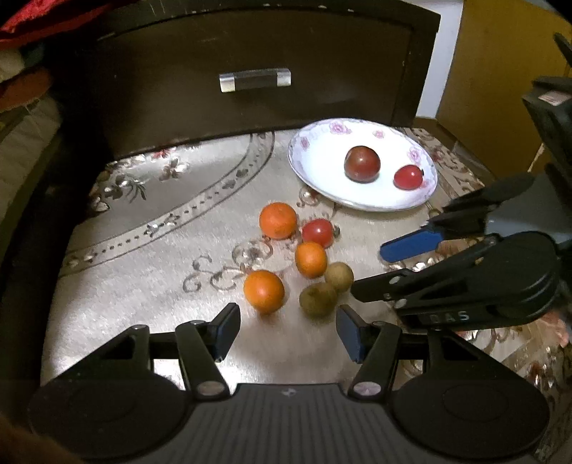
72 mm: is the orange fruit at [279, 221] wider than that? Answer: no
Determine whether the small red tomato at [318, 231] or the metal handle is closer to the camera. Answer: the small red tomato
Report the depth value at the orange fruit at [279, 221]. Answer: 240 mm
